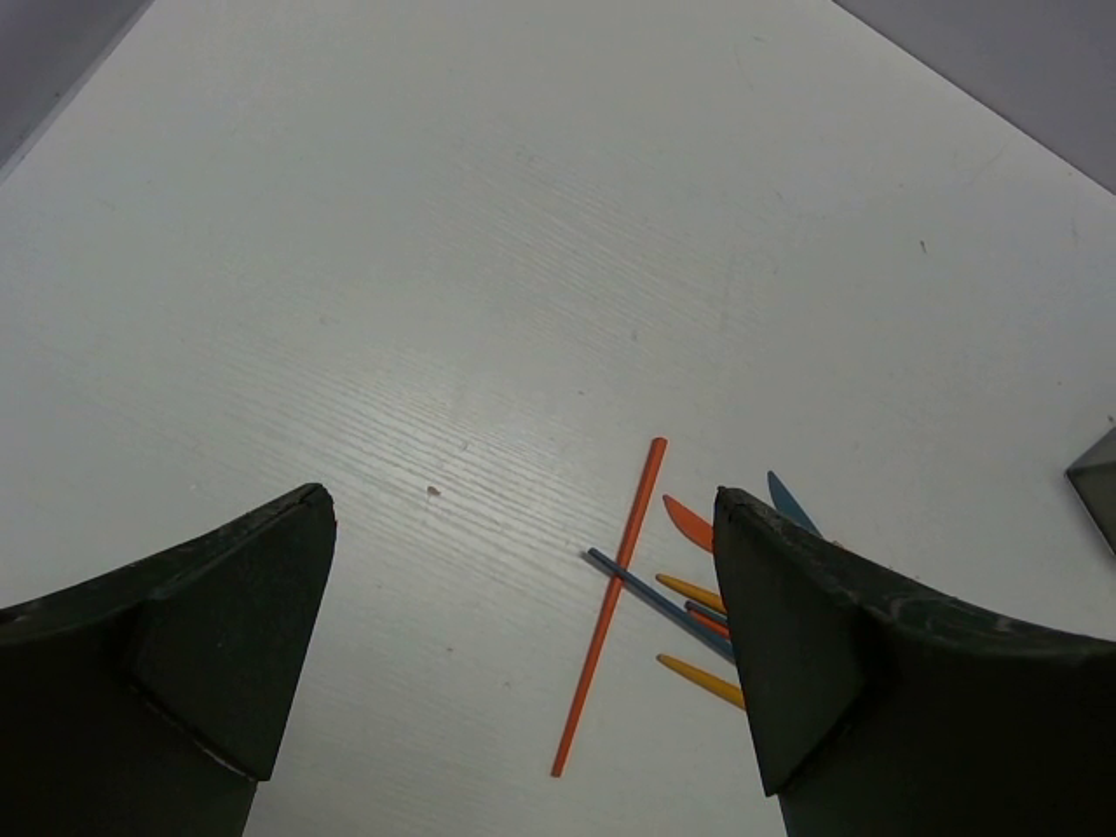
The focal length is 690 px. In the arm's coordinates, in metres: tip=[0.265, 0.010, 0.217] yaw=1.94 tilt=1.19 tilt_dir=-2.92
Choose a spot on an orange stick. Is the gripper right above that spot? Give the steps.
Orange stick: at (656, 452)
Going straight down, the gripper lands at: (394, 569)
Gap right in the picture ≈ 0.145 m
Gap up in the picture ≈ 0.069 m
Picture right, in the arm's axes = (cos(yaw), sin(yaw)) = (cos(1.94), sin(1.94)) = (-0.361, 0.933)
Picture up, in the arm's axes = (-sin(yaw), cos(yaw)) = (-0.933, -0.361)
Move = gap right * picture right + gap up * picture up = 0.145 * (-0.361, 0.933) + 0.069 * (-0.933, -0.361) = (-0.117, 0.110) m
New position = tip + move = (0.265, 0.010) + (-0.117, 0.110) = (0.148, 0.120) m
Length of the move = sqrt((-0.117)^2 + 0.110^2) = 0.161 m
Lined up (within 0.02 m)? 0.161 >= 0.02, so no
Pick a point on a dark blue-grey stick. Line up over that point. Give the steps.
Dark blue-grey stick: at (640, 588)
Going straight down, the gripper lands at: (394, 569)
Gap right in the picture ≈ 0.131 m
Gap up in the picture ≈ -0.008 m
Picture right, in the arm's axes = (cos(yaw), sin(yaw)) = (cos(1.94), sin(1.94)) = (-0.361, 0.933)
Picture up, in the arm's axes = (-sin(yaw), cos(yaw)) = (-0.933, -0.361)
Move = gap right * picture right + gap up * picture up = 0.131 * (-0.361, 0.933) + (-0.008) * (-0.933, -0.361) = (-0.040, 0.125) m
New position = tip + move = (0.265, 0.010) + (-0.040, 0.125) = (0.225, 0.135) m
Length of the move = sqrt((-0.040)^2 + 0.125^2) = 0.131 m
Lined up before moving (within 0.02 m)? 0.131 >= 0.02, so no
